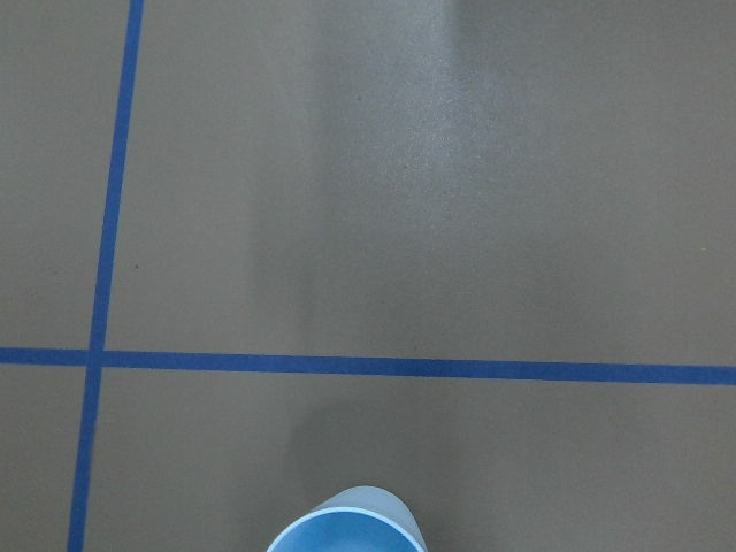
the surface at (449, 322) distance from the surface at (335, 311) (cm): 6.7
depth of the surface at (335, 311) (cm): 31.6
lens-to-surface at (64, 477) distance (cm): 31.6
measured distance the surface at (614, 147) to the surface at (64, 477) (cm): 38.2
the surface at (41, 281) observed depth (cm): 33.6
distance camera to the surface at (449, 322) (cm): 30.9
